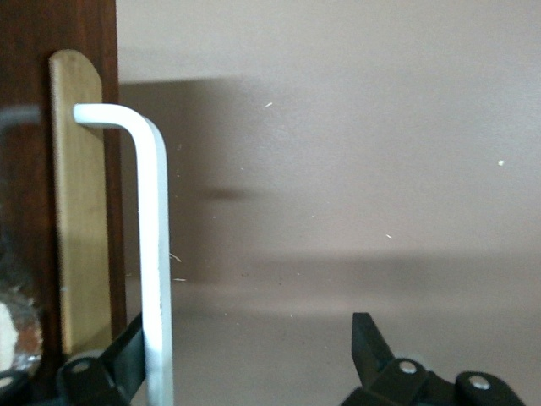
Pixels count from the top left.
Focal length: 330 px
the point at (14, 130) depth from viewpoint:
110 mm
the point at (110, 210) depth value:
149 mm
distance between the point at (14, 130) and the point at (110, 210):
50 mm
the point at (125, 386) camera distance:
87 mm
